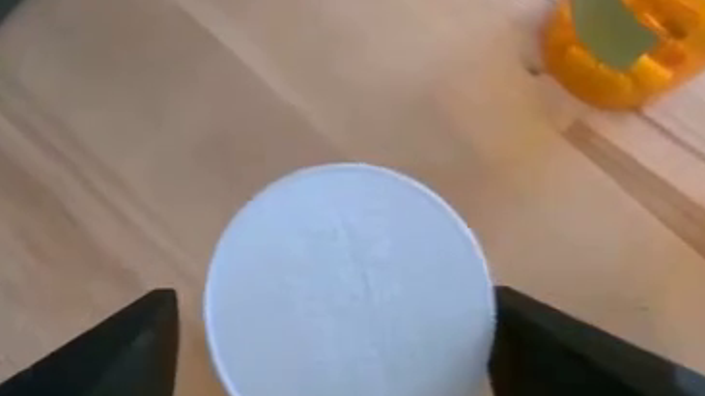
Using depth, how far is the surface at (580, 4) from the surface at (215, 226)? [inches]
Approx. 4.0 in.
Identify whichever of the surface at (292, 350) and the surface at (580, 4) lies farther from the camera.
The surface at (580, 4).
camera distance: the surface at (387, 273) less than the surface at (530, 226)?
Yes.
